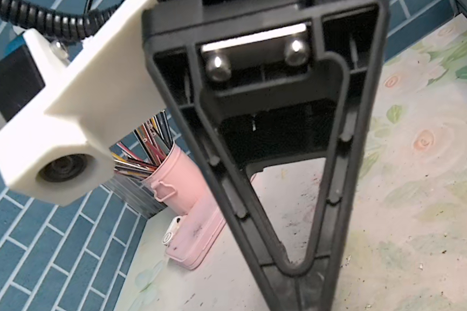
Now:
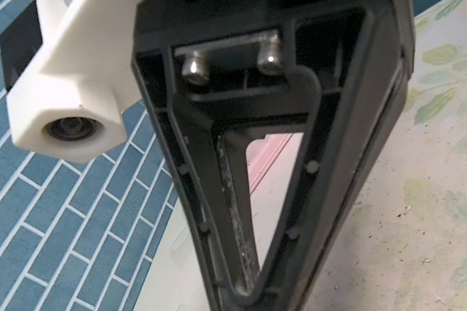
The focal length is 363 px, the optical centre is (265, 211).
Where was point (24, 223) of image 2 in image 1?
out of view
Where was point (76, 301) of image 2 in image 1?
out of view
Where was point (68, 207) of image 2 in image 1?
[11, 284]
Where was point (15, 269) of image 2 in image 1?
out of view
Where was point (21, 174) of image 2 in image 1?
out of view
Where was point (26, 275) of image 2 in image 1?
out of view
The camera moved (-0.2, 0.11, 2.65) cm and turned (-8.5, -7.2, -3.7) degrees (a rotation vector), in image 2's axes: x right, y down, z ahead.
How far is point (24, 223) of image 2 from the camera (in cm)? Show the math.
Match in image 1: out of view, so can't triangulate
Depth ≈ 56.7 cm
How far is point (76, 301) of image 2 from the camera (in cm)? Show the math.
Match in image 1: out of view, so can't triangulate
Depth ≈ 59.5 cm
